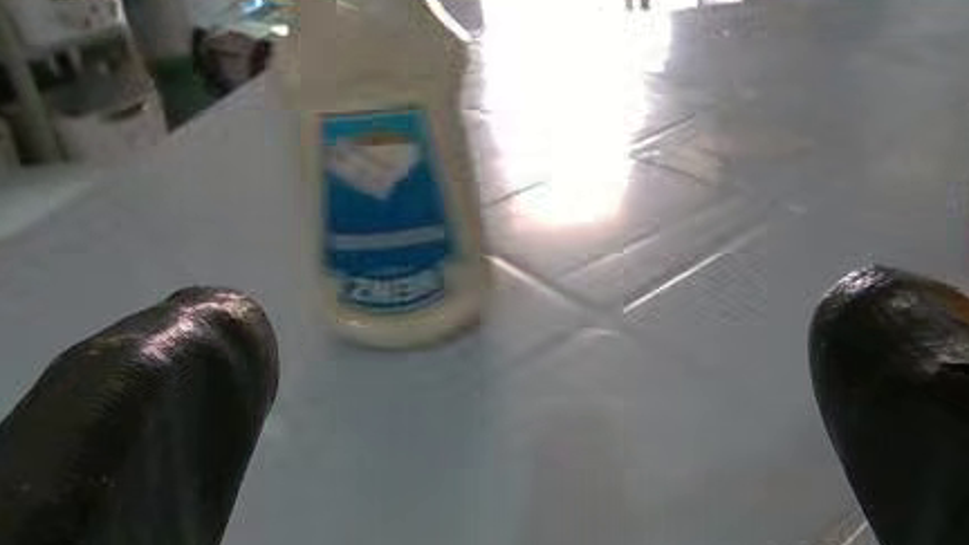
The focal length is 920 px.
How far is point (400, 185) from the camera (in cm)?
28.5
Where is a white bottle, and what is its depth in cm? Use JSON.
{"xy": [373, 59], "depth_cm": 26.9}
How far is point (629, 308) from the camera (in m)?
0.32
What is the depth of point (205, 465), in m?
0.08
